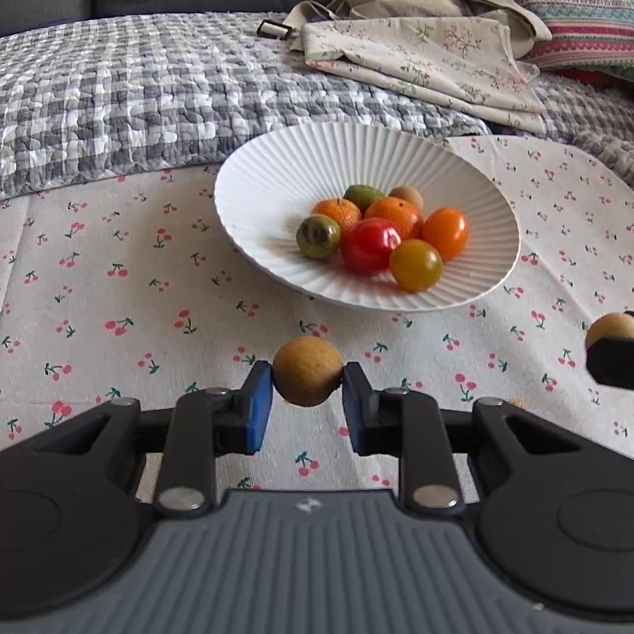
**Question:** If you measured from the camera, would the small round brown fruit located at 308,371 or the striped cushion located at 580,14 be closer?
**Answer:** The small round brown fruit

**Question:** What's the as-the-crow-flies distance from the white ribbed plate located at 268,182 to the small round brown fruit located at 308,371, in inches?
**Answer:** 7.8 in

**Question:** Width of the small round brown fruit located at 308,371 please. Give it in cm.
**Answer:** 2.5 cm

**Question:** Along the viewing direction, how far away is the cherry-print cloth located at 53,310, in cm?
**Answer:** 24.1 cm

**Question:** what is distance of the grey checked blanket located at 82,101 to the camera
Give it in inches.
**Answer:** 13.3 in

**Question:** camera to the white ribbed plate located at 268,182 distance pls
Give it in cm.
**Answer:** 31.1 cm

